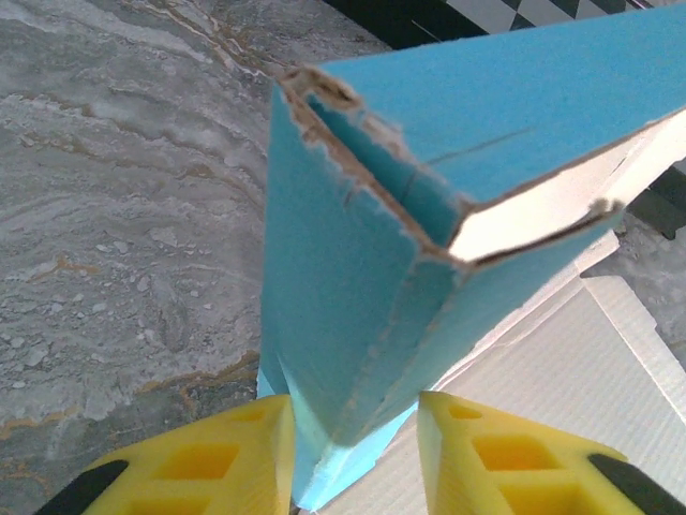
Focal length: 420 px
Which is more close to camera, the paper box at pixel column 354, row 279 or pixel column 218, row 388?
the paper box at pixel column 354, row 279
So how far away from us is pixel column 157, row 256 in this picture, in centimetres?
16 cm
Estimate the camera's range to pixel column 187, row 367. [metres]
0.15 m
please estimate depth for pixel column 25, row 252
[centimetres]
14 cm
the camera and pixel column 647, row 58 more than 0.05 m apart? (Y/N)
Y
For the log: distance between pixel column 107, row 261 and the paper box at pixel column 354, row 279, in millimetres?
134 mm
